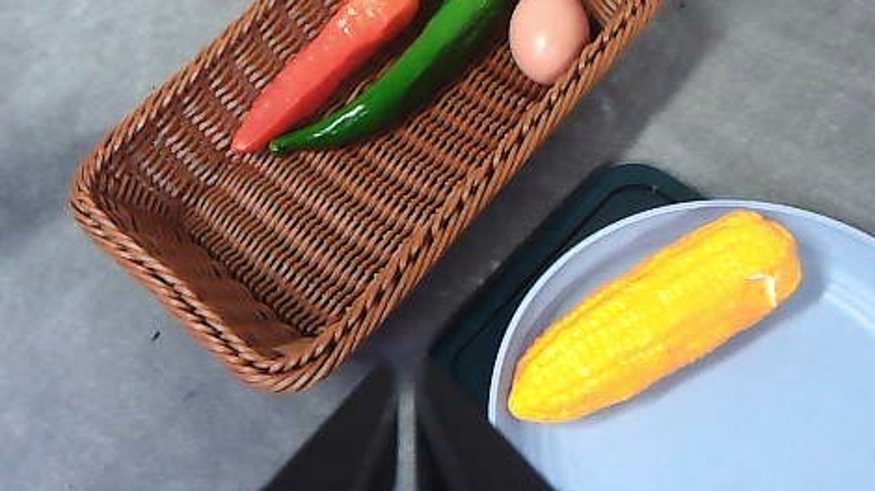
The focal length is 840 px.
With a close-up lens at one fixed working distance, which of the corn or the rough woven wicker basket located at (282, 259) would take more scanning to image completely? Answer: the rough woven wicker basket
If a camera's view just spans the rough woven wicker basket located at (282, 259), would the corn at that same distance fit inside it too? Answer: yes
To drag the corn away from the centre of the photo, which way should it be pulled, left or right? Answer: right
